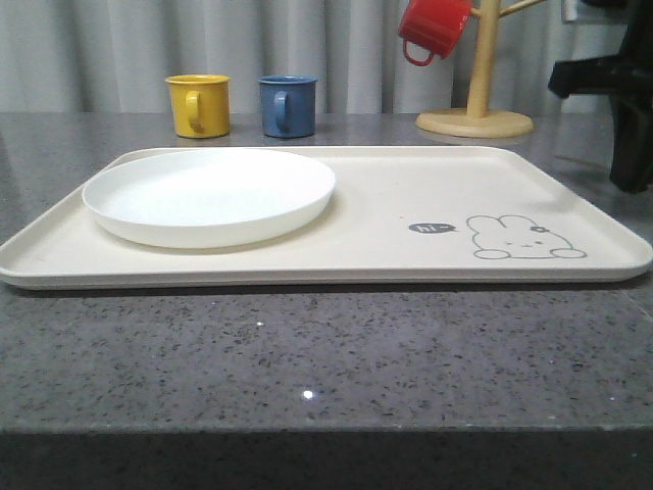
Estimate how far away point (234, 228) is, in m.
0.301
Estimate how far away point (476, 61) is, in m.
0.646
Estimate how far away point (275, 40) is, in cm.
80.1
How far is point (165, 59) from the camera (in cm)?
75.7
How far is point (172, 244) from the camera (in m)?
0.304
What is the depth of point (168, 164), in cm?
44.4
